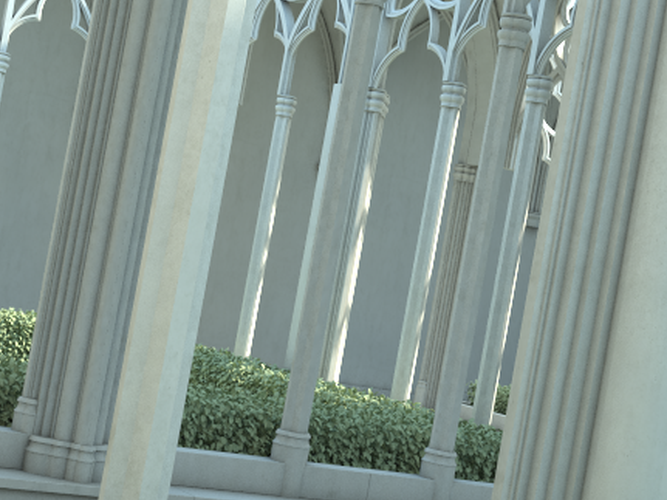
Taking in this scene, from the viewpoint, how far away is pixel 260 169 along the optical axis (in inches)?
931

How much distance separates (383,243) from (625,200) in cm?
2045

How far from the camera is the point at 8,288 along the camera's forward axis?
70.2 feet

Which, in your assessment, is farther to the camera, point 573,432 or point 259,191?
point 259,191

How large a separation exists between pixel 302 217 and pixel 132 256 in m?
15.6

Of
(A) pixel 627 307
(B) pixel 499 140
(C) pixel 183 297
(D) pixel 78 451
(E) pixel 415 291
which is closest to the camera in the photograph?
(C) pixel 183 297

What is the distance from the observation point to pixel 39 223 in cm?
2160

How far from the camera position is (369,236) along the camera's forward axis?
24.9 m

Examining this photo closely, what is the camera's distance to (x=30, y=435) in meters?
8.48

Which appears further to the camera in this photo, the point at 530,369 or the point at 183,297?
the point at 530,369

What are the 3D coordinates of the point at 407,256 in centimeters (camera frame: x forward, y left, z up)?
(2537, -134, -11)

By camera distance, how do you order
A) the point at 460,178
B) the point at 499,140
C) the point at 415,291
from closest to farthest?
the point at 499,140 → the point at 415,291 → the point at 460,178

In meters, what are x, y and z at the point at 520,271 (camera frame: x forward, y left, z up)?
(26.78, -3.56, -0.41)

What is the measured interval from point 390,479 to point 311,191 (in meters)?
14.6

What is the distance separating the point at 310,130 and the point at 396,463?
45.9 ft

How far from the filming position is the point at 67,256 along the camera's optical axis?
853 centimetres

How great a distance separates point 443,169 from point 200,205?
9.89 m

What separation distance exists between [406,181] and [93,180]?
668 inches

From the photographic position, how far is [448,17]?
2114cm

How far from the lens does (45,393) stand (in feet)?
27.9

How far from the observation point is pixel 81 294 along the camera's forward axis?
851 centimetres

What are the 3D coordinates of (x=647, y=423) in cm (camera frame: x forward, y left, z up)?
(451, -100, -55)
